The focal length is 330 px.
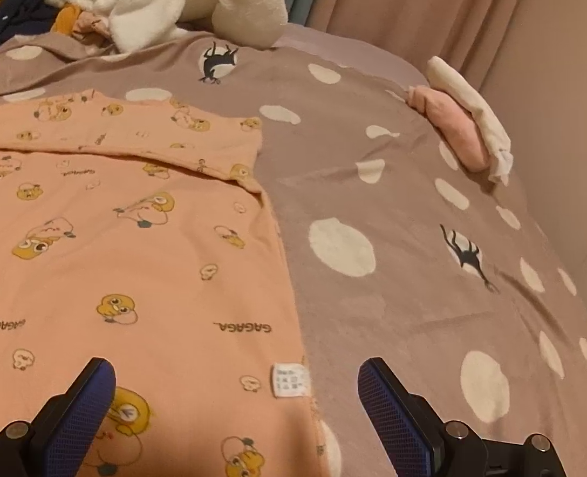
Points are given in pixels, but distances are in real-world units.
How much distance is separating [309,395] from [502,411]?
7.60 inches

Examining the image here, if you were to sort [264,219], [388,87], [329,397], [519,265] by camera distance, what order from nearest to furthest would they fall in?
[329,397] → [264,219] → [519,265] → [388,87]

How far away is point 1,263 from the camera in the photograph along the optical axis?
15.2 centimetres

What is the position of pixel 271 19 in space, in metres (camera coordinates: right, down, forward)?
(-0.023, -0.410, 0.526)

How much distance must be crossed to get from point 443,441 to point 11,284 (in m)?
0.22

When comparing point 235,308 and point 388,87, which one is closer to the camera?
point 235,308

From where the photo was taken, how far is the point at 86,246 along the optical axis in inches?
7.23

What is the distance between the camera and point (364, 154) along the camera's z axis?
47.2 centimetres

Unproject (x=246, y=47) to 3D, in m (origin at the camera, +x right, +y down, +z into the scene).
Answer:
(-0.075, -0.367, 0.557)

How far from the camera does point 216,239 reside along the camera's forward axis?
23.6 cm

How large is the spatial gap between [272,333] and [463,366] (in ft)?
0.57

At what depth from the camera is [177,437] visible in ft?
0.43

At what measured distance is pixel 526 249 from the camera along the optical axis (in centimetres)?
50.0

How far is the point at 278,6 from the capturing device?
0.51 m

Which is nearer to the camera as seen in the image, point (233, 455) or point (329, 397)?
point (233, 455)

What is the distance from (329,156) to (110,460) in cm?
40.1

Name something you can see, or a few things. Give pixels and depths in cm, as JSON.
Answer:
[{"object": "peach long-sleeved shirt", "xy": [79, 278], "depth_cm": 16.8}, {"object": "white plush toy", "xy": [165, 3], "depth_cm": 44.5}, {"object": "spotted mauve blanket", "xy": [430, 235], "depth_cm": 37.1}]

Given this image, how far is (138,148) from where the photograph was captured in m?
0.29
